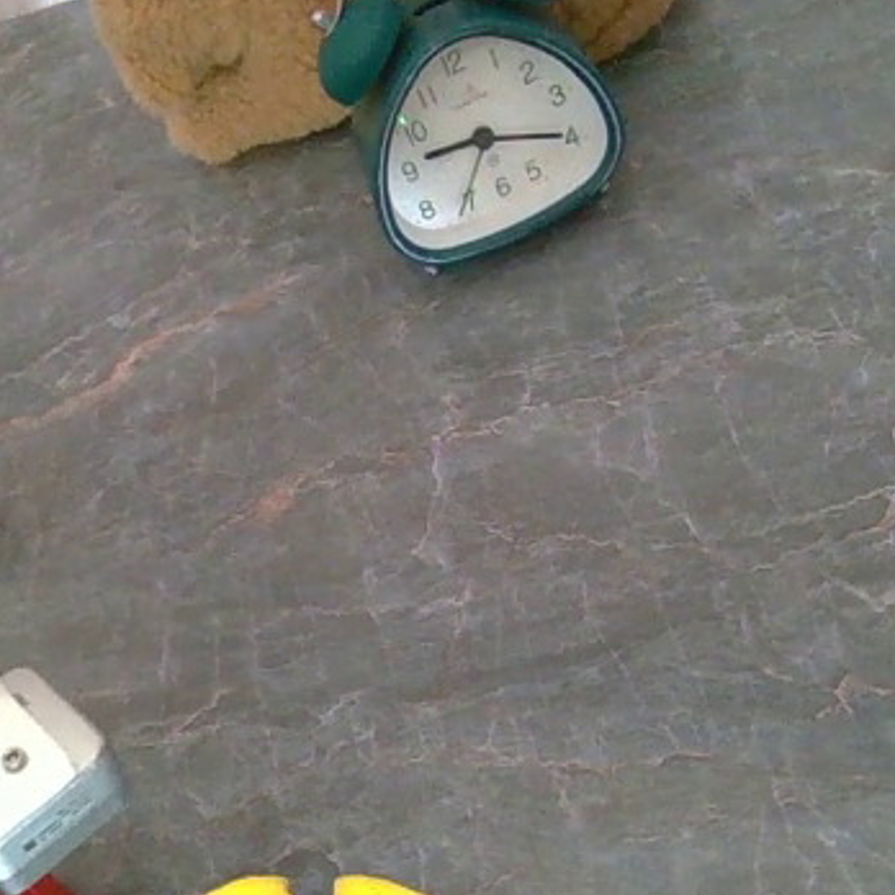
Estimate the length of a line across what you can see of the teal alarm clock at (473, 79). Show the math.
Actual size ≈ 7.5 cm
Edges: (353, 121), (577, 44)
Apparent size = √((577 - 353)² + (121 - 44)²) = 237 px
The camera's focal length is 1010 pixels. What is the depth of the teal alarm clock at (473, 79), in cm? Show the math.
Distance from the camera = focal length · actual size / apparent size = 1010 · 7.5 / 237 = 32.0 cm
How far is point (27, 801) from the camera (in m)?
0.231
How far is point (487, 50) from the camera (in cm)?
31.6
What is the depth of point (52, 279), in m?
0.479
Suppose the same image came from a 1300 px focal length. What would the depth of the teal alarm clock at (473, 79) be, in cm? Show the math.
Distance from the camera = focal length · actual size / apparent size = 1300 · 7.5 / 237 = 41.1 cm
